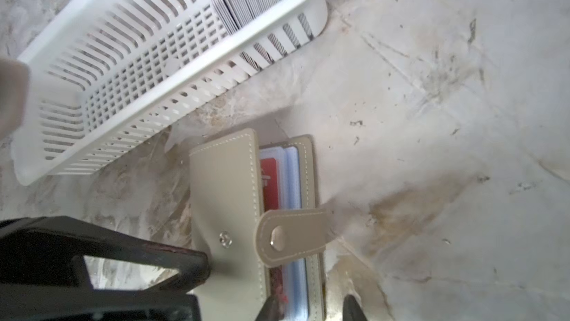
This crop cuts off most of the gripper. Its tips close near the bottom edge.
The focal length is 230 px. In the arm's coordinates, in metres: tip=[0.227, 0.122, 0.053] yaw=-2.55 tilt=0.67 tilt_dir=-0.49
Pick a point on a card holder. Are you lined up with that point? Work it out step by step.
Card holder: pixel (224, 193)
Going straight down, the gripper lands at: (337, 280)
Gap right in the picture ≈ -0.053 m
Gap up in the picture ≈ 0.045 m
Picture right, in the arm's axes = (cos(yaw), sin(yaw)) = (cos(-2.55), sin(-2.55)) = (-0.830, -0.558)
Picture up, in the arm's axes = (-sin(yaw), cos(yaw)) = (0.558, -0.830)
Move = gap right × picture right + gap up × picture up = -0.053 × (-0.830, -0.558) + 0.045 × (0.558, -0.830) = (0.069, -0.008) m
Target = tip + move = (0.227, 0.122) + (0.069, -0.008) = (0.296, 0.114) m
Distance to move = √(0.069² + (-0.008)²) = 0.069 m
Lined up (within 0.02 m)? 0.069 ≥ 0.02, so no
